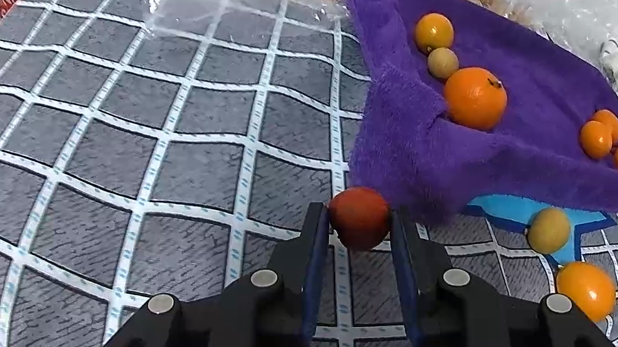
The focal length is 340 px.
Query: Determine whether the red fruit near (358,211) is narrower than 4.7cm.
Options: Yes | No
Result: Yes
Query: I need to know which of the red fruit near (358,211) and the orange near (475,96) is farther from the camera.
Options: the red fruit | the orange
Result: the orange
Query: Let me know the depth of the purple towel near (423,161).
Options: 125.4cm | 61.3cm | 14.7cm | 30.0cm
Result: 14.7cm
